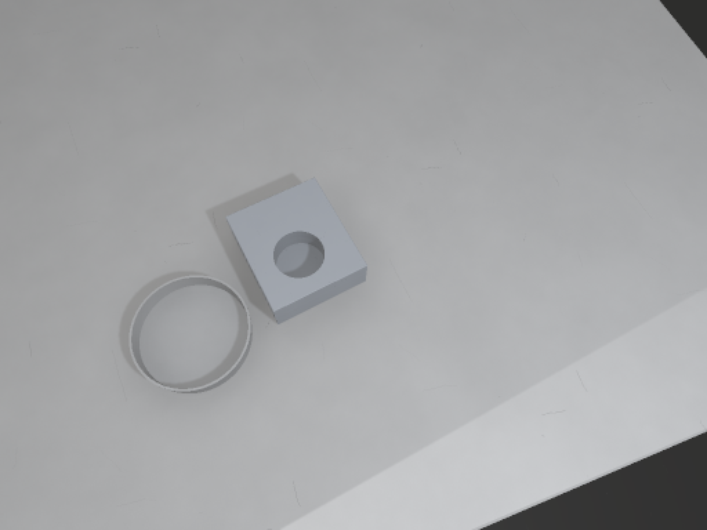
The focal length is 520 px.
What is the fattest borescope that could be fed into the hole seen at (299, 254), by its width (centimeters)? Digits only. 4
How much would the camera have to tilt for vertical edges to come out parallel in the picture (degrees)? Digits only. 67
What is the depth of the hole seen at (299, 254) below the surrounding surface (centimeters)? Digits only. 2
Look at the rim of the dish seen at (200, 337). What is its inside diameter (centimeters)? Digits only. 8
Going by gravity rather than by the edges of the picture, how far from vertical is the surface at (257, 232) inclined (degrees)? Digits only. 90
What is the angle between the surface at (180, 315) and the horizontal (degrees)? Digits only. 0
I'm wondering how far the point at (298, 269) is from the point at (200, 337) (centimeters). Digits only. 9
